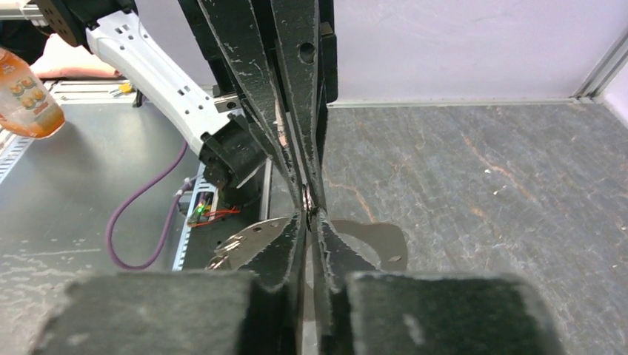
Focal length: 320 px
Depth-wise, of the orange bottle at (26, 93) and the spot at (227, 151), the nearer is the spot at (227, 151).
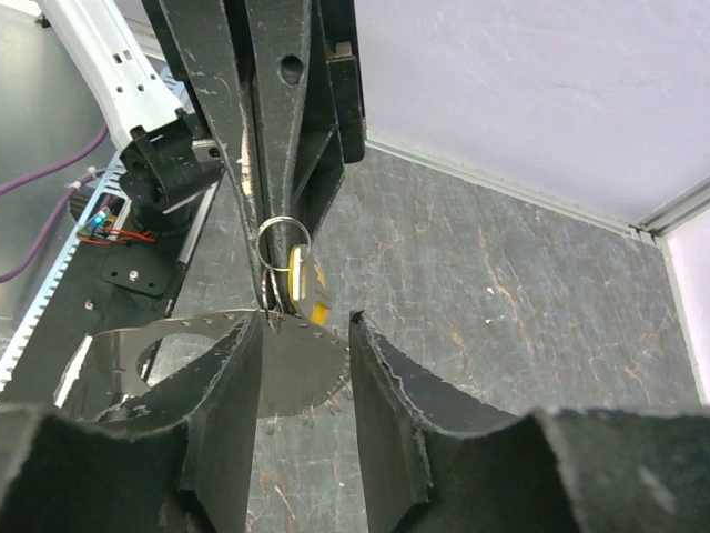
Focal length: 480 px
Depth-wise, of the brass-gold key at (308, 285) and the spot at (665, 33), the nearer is the brass-gold key at (308, 285).
